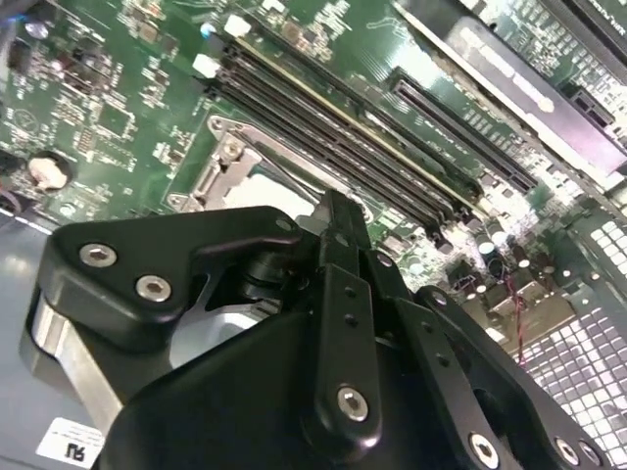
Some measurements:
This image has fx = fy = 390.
* **more remote of pixel (332, 226) and pixel (135, 337):** pixel (332, 226)
* **farther item, pixel (598, 118) vs pixel (375, 305):** pixel (598, 118)
* **pixel (48, 92) observed depth:** 0.194m
